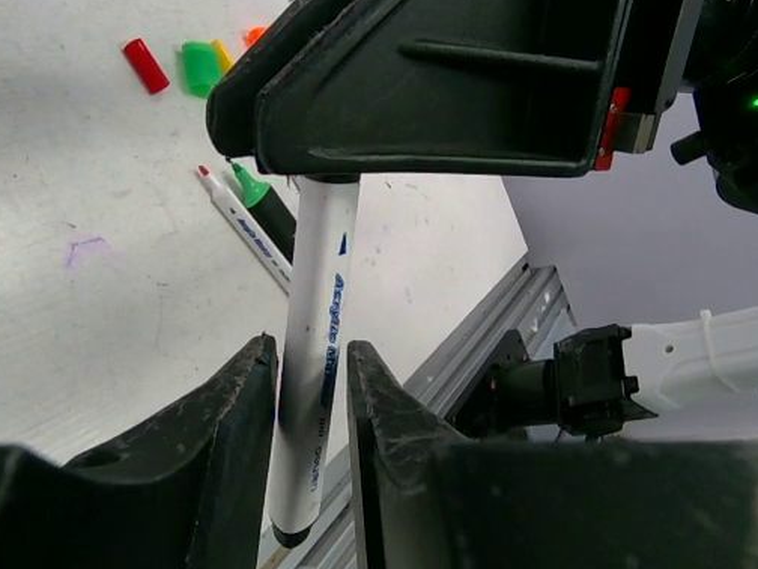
With the gripper as reference, the green cap at (200, 68) sits to the left.
Along the tool axis, the white pen at (227, 203) sits beyond the tool tip by 19.2 centimeters.
Aligning the TCP with the white pen at (227, 203) requires a shift to the left.
Along where the gripper points, the separation between its tips and the green cap at (200, 68) is 26.2 centimeters.
